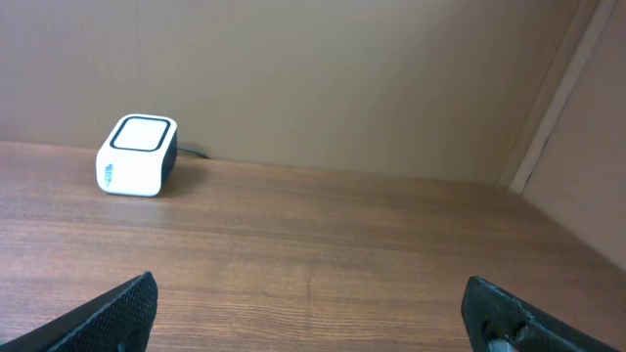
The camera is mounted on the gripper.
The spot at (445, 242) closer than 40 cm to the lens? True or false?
False.

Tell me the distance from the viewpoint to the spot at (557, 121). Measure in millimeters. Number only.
620

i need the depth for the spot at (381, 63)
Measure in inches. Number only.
22.7

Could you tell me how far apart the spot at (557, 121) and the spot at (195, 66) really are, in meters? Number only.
0.696

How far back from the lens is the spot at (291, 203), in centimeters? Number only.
51.3

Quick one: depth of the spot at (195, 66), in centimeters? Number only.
55.1

